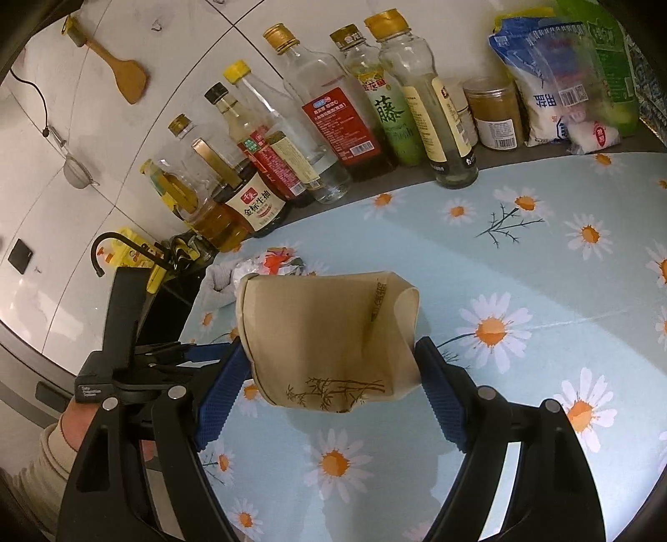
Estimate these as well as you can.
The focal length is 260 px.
range to the dark sink at pixel column 166, row 300 ... 29 inches
farther from camera (pixel column 169, row 276 vs the squashed brown paper cup at pixel column 329, row 338) ... pixel column 169, row 276
depth at pixel column 302, row 375 ... 4 inches
distance from camera to pixel column 249, row 405 ... 10 inches
camera-to-pixel column 339, row 303 distance ... 4 inches
